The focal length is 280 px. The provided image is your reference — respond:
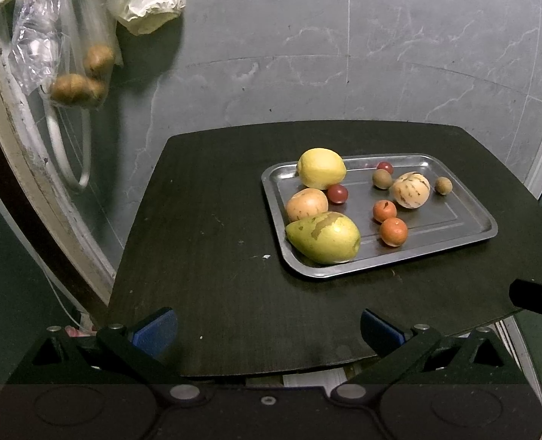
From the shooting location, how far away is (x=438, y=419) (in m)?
0.04

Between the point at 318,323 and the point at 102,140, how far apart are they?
0.58 meters

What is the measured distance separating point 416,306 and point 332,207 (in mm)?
161

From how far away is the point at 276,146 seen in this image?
474 mm

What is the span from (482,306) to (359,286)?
5.72 inches

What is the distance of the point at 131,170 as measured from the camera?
59.1cm

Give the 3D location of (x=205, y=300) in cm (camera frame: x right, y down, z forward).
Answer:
(-6.3, 7.7, 25.9)

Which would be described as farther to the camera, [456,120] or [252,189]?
[456,120]

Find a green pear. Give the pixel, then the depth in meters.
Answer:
(324, 238), 0.253 meters

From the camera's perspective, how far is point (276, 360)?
0.698 ft

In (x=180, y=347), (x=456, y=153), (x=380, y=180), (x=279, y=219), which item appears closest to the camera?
(x=180, y=347)

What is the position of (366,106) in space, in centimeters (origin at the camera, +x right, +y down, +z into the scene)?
(20.3, -24.5, 54.6)

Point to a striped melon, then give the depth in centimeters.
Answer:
(412, 190), 31.5 centimeters

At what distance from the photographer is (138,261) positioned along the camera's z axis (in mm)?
298

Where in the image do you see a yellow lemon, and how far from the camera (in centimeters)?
[321, 168], 34.1 centimeters

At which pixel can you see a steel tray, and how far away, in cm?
[465,239], 28.1 cm

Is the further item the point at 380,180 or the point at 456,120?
the point at 456,120

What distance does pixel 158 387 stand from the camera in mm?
56

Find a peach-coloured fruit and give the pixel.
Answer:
(306, 205)

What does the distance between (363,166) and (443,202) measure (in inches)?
5.24

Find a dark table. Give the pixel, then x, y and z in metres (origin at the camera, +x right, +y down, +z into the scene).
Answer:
(208, 246), at (-0.070, 0.030, 0.311)

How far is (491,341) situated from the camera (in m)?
0.07

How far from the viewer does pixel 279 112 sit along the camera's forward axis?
54.6 centimetres
